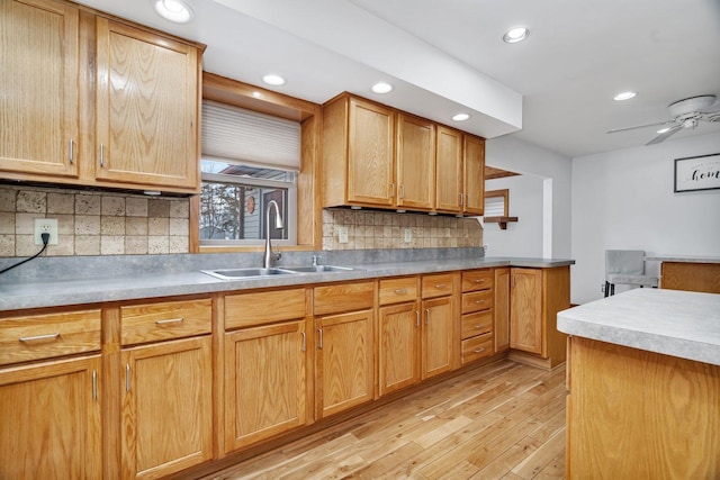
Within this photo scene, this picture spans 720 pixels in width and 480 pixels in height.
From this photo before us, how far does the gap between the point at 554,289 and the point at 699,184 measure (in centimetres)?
304

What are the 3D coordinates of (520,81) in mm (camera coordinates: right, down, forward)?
(1296, -1282, 2779)

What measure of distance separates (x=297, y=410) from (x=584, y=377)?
1.39m

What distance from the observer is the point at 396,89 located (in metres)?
2.27

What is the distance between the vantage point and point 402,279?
91.3 inches

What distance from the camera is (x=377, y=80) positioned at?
215 cm

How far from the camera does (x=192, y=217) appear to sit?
202 centimetres

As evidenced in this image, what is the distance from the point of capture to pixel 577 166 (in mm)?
5398

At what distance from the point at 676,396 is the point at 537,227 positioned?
5.17 m

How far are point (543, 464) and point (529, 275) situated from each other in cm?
169

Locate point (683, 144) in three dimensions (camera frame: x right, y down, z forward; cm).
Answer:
(418, -123, 444)

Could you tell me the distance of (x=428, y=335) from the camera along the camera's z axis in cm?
249

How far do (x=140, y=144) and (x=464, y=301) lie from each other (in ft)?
7.82

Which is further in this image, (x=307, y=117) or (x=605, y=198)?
(x=605, y=198)

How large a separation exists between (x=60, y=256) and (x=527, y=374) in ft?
10.8

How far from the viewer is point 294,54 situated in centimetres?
185

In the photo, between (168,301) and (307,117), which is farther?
(307,117)

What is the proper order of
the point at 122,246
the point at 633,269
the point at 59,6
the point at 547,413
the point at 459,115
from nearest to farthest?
the point at 59,6 < the point at 122,246 < the point at 547,413 < the point at 459,115 < the point at 633,269

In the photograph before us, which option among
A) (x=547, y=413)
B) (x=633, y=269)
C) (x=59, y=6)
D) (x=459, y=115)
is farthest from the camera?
(x=633, y=269)

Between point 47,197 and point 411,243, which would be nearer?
point 47,197

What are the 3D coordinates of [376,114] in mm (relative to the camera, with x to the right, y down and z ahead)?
(118, -915, 2496)

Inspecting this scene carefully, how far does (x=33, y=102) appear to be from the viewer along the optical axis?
140 cm

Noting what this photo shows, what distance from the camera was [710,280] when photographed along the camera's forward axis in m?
3.50
